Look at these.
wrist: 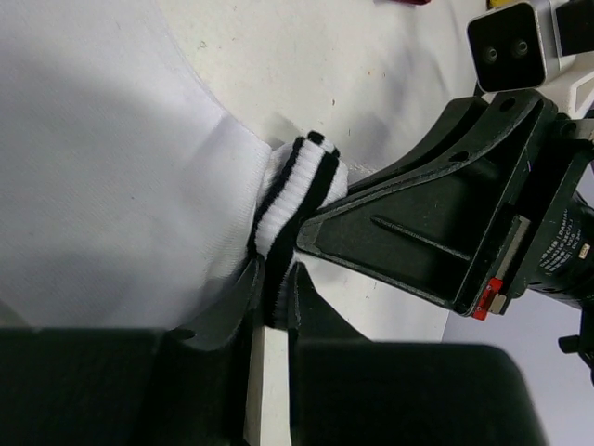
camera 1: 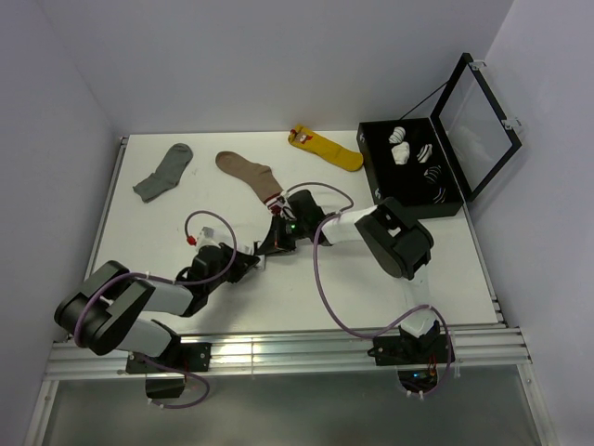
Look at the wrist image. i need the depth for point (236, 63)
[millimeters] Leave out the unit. 132
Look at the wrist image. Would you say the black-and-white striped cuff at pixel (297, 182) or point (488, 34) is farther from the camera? point (488, 34)
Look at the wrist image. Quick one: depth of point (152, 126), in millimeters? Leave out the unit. 110
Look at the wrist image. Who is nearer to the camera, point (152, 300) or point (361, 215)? point (152, 300)
